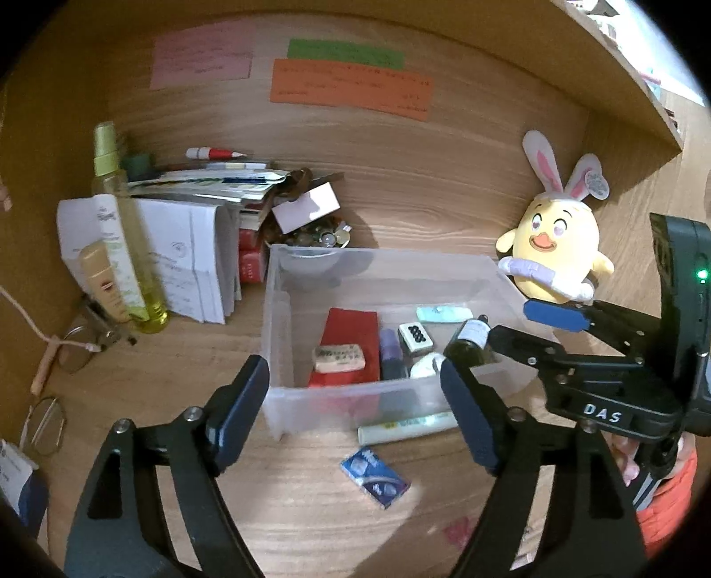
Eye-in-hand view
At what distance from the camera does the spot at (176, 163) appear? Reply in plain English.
Measured from the camera, the spot at (176, 163) is 28.8cm away.
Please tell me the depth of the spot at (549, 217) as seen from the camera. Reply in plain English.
From the lens, the spot at (549, 217) is about 32.1cm away.
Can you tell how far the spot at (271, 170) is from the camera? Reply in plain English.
Measured from the camera, the spot at (271, 170) is 24.8cm away.
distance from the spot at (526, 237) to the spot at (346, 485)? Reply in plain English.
From the spot at (526, 237) to the spot at (346, 485) it is 40.8cm.
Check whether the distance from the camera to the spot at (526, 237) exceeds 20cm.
Yep.
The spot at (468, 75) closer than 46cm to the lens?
Yep.
